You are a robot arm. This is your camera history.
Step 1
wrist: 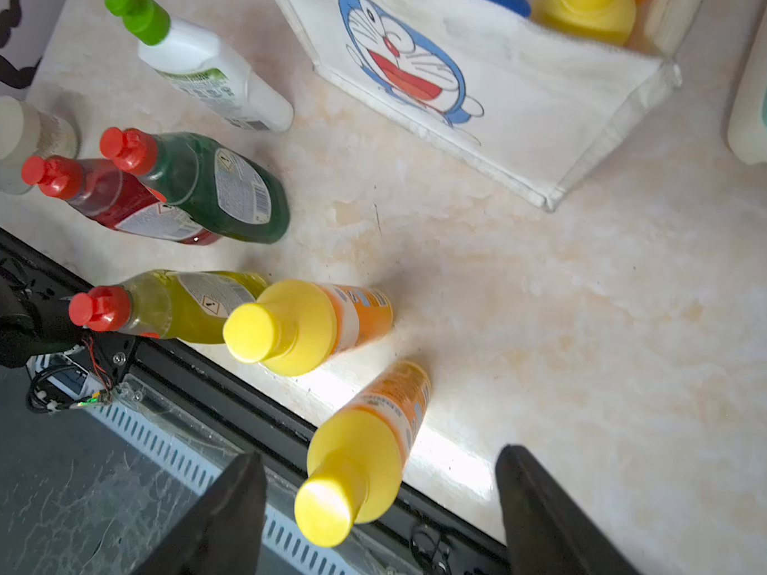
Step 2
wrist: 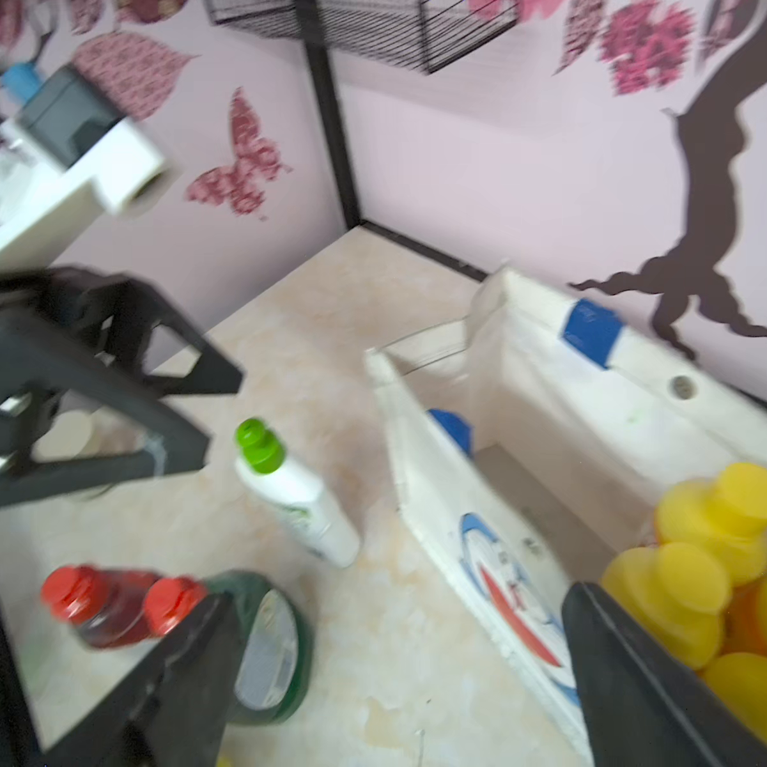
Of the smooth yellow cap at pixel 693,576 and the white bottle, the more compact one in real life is the smooth yellow cap.
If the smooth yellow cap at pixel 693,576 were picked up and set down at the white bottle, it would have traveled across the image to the left.
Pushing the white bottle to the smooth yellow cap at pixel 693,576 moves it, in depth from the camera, closer
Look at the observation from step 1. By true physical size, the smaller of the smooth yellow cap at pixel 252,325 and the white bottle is the smooth yellow cap.
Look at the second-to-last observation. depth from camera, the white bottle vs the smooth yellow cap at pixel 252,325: farther
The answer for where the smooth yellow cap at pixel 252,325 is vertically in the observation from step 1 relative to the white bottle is down.
